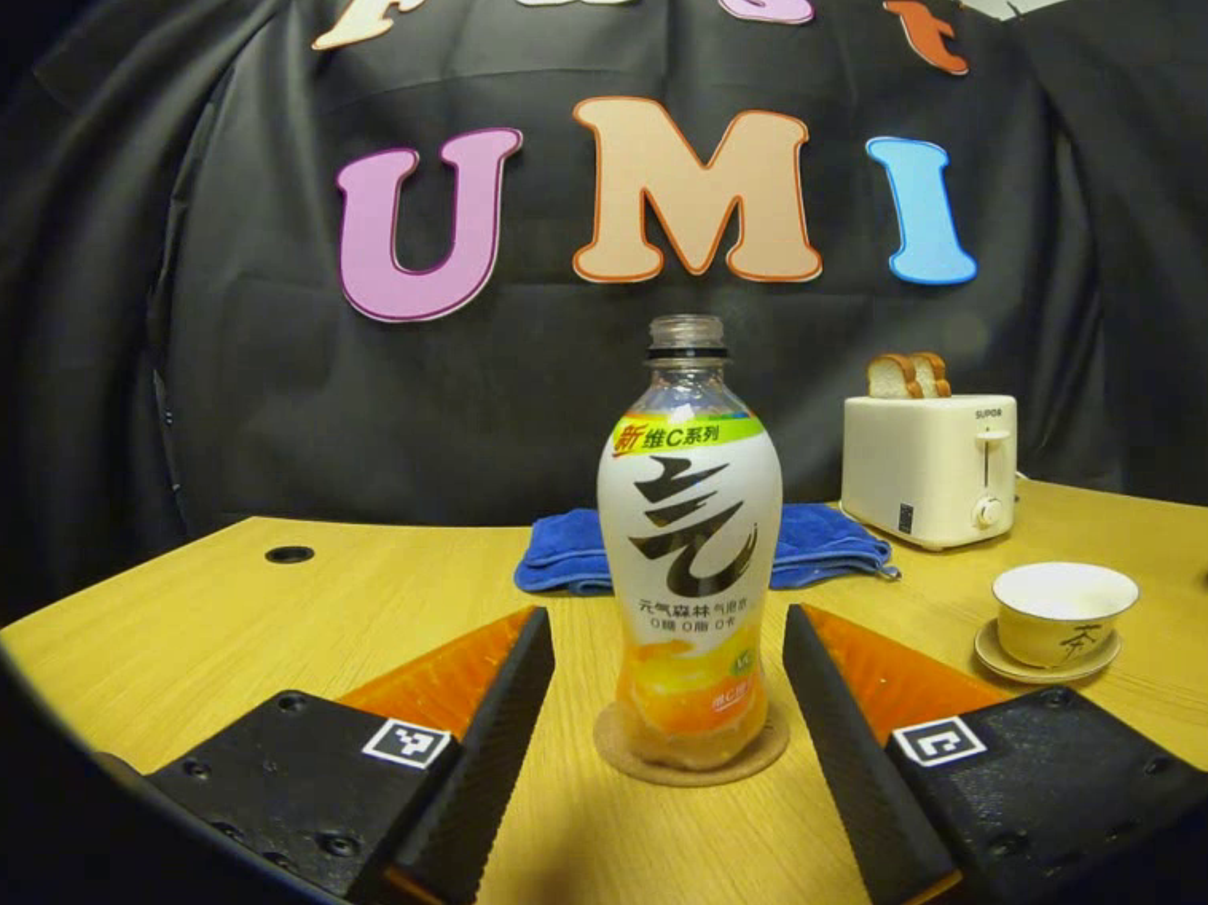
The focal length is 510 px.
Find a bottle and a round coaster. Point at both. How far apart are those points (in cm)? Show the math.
Bottle: at (687, 558), depth ≈ 13.9 cm
Round coaster: at (694, 776), depth ≈ 15.4 cm
Gap across the image ≈ 12.5 cm
Depth gap = 15.4 - 13.9 = 1.5 cm
Distance = √(gap across the image² + depth gap²) = √(12.5² + 1.5²) = 12.6 cm
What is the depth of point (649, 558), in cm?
14.2
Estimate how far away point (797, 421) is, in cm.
76.3
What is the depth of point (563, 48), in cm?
67.7
